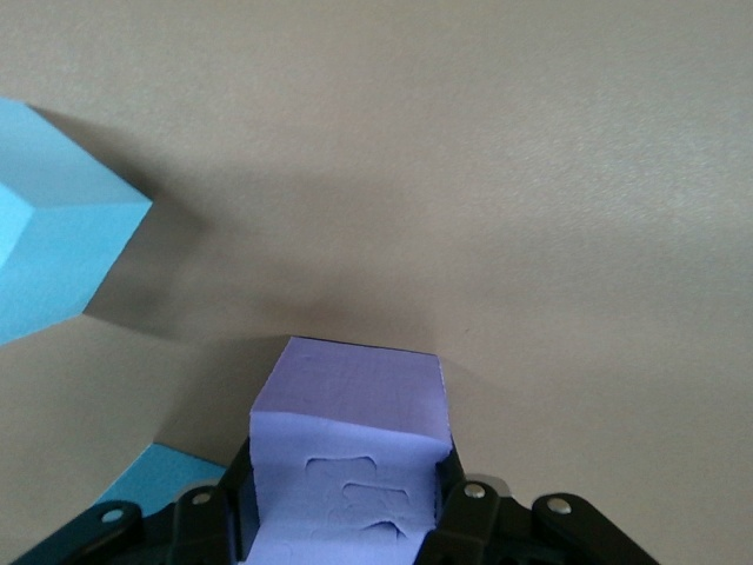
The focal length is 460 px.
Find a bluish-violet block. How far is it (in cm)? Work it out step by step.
Location: (351, 436)
Endpoints: (251, 450), (446, 456)
Apparent size = √((446 - 251)² + (456 - 450)²) = 195 px
Real size ≈ 5.7 cm
Depth = focal length · real size / apparent size = 460 · 5.7 / 195 = 13.4 cm
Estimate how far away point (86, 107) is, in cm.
17.3
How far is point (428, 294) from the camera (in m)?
0.179
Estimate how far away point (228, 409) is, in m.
0.193
